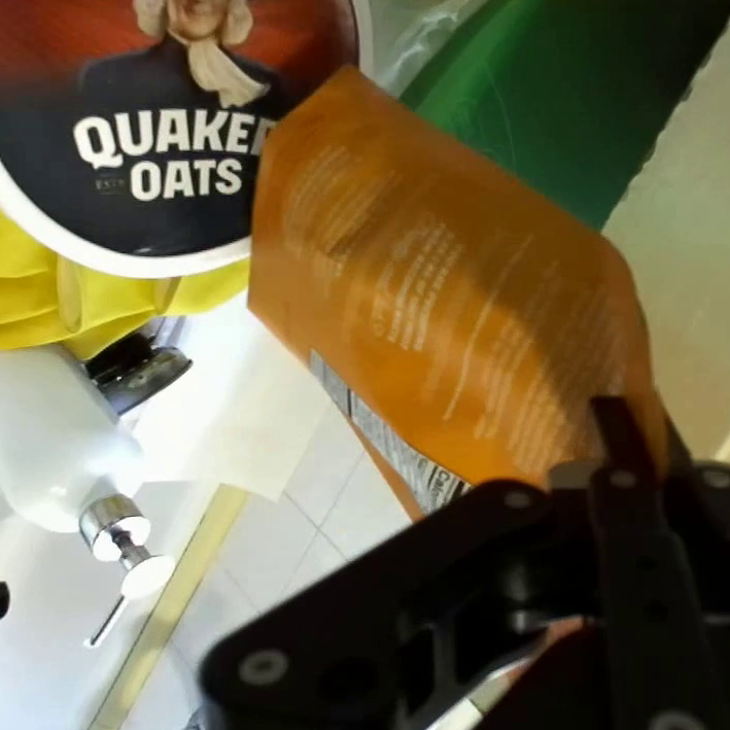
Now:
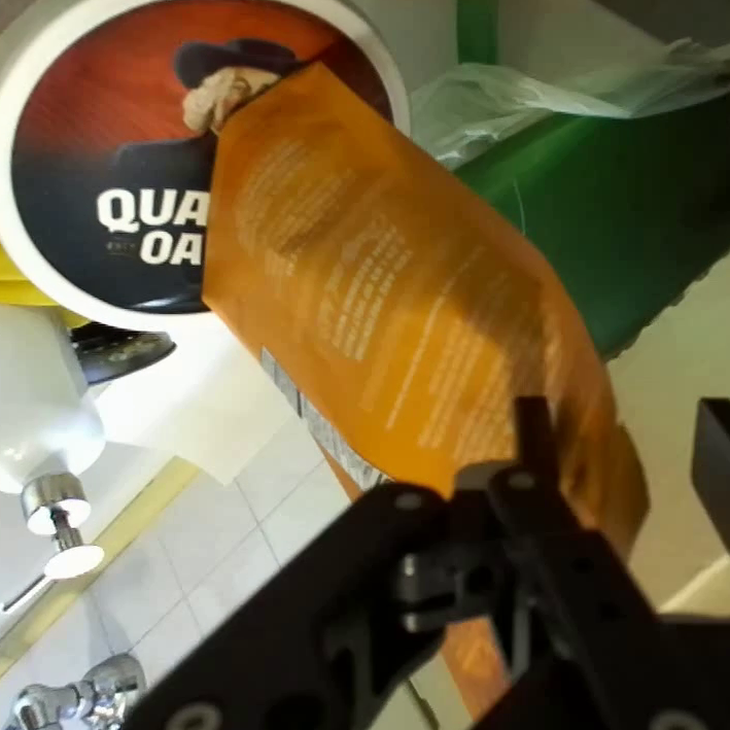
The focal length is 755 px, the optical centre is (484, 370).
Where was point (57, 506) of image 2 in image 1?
[116, 527]
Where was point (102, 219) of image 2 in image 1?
[84, 155]
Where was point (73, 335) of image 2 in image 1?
[88, 369]
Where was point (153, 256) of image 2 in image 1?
[145, 192]
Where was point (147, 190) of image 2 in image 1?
[121, 115]
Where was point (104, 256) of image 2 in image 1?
[96, 198]
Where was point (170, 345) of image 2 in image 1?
[185, 361]
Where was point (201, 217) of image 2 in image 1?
[183, 143]
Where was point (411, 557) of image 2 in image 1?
on the gripper
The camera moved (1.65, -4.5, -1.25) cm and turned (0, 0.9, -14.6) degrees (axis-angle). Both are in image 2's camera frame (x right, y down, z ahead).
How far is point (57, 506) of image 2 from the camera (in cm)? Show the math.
Same point in image 1: (116, 527)
Lens distortion: small
Without the rotation = (116, 527) rotated by (0, -0.9, 14.6) degrees = (73, 428)
Parallax in y = 428 - 506 = -78 px
Pixels from centre = 428 - 370 = 58 px
Depth = (focal length * move down - pixels from centre * move ahead) / parallax = (755 * (-4.5) - 58 * (-1.25)) / (-78) = (-3397.5 - (-72.5)) / (-78) = -3325 / (-78) = 42.6 cm
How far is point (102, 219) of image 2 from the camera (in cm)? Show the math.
Same point in image 1: (84, 155)
Lens distortion: small
Without the rotation = (84, 155) rotated by (0, -0.9, 14.6) degrees = (137, 57)
Parallax in y = 57 - 219 = -162 px
Pixels from centre = 57 - 370 = -313 px
Depth = (focal length * move down - pixels from centre * move ahead) / parallax = (755 * (-4.5) - (-313) * (-1.25)) / (-162) = (-3397.5 - 391.25) / (-162) = -3788.75 / (-162) = 23.4 cm
